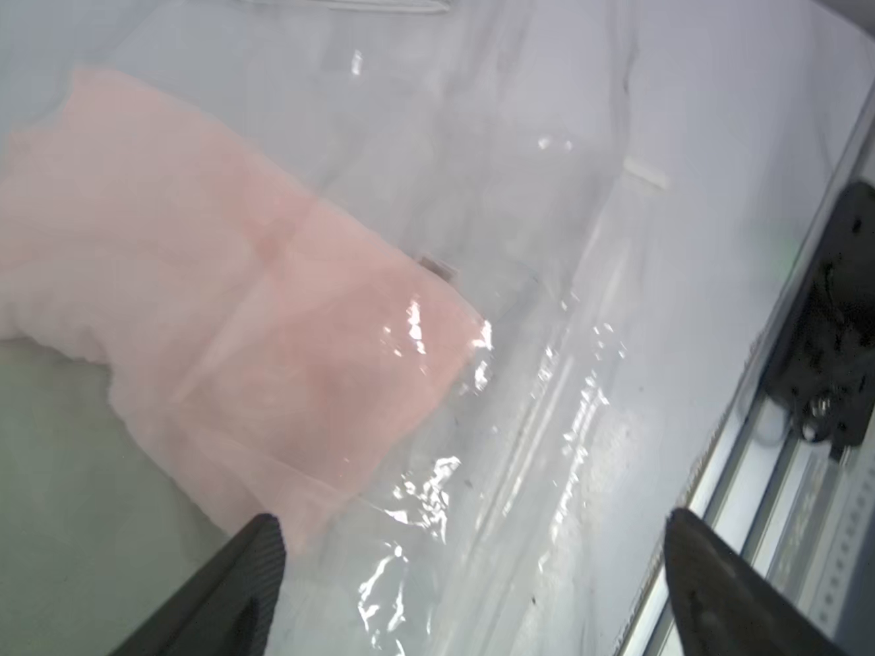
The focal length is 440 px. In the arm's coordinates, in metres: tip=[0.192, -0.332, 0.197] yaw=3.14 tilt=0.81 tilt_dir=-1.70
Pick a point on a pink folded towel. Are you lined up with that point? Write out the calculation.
Pink folded towel: at (183, 264)
Going straight down, the gripper lands at: (411, 472)
Gap right in the picture ~ -0.140 m
Gap up in the picture ~ 0.111 m
Picture right, in the arm's axes = (cos(yaw), sin(yaw)) = (cos(3.14), sin(3.14)) = (-1.000, 0.002)
Picture up, in the arm's axes = (-sin(yaw), cos(yaw)) = (-0.002, -1.000)
Move = gap right * picture right + gap up * picture up = -0.140 * (-1.000, 0.002) + 0.111 * (-0.002, -1.000) = (0.140, -0.111) m
Goal = tip + move = (0.192, -0.332) + (0.140, -0.111) = (0.332, -0.443) m
Length of the move = sqrt(0.140**2 + (-0.111)**2) = 0.179 m
Lined up (within 0.02 m)? 0.179 >= 0.02, so no
